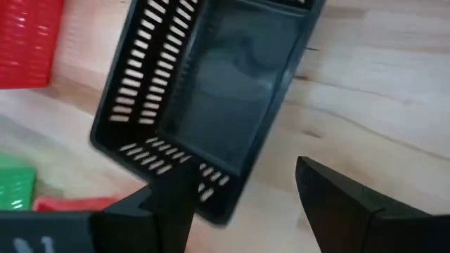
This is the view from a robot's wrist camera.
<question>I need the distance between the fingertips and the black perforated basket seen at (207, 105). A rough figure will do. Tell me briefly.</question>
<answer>Something like 9 cm.</answer>
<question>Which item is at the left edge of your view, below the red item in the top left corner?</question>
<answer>A green plastic item is below it at the left edge.</answer>
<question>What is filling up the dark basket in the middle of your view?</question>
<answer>Nothing; it's empty.</answer>
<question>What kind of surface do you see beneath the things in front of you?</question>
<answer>A light wooden surface</answer>
